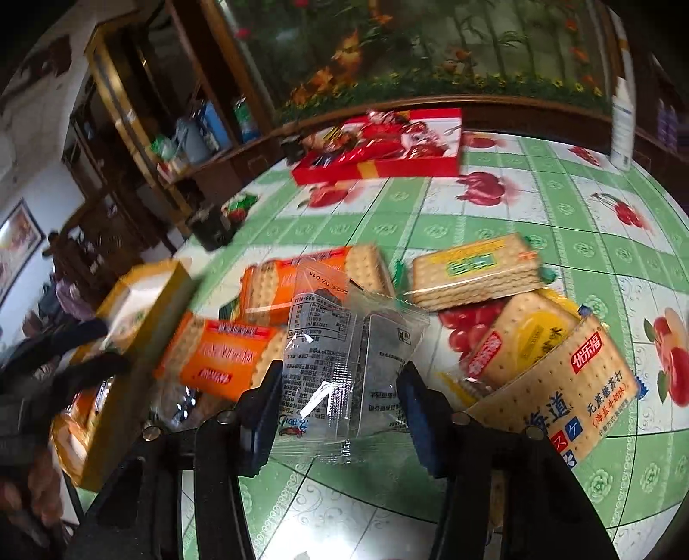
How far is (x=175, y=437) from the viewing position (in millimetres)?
64

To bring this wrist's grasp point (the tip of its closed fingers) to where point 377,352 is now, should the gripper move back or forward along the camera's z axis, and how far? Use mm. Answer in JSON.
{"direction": "back", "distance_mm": 19}

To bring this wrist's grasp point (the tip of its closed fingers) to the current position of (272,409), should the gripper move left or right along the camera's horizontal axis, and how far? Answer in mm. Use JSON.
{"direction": "left", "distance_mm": 26}

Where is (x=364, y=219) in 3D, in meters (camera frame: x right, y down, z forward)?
(0.026, -0.086, 0.283)

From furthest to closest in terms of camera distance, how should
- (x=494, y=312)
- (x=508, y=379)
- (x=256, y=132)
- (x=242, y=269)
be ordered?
(x=256, y=132)
(x=242, y=269)
(x=494, y=312)
(x=508, y=379)

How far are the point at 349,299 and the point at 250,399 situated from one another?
0.064m

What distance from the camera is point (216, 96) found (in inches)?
41.95

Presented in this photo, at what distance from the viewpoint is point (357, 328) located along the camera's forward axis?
113mm

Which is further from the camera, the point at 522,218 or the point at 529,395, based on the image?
the point at 522,218

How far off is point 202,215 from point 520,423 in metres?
0.404

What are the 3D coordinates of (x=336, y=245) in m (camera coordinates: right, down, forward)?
(-0.004, -0.053, 0.266)

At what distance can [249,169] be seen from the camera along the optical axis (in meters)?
1.323

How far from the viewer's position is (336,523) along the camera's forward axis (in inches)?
4.14

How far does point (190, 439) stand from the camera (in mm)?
65

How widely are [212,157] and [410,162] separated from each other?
1560 millimetres

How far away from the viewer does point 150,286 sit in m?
0.323

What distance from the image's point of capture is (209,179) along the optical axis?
139.8 cm

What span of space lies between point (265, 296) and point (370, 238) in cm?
11.8

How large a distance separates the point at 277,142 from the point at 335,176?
115.7 cm

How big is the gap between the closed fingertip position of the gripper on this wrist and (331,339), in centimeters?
3.1

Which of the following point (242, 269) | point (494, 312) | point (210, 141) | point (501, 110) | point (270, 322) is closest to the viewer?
point (494, 312)

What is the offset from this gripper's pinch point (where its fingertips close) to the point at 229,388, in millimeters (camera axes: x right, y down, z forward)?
(-71, 21, 21)

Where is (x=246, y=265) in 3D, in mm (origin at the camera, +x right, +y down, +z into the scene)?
(-111, -38, 298)

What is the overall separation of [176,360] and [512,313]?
23.3cm

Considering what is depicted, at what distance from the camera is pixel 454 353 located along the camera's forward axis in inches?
6.01

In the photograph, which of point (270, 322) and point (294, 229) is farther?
point (294, 229)
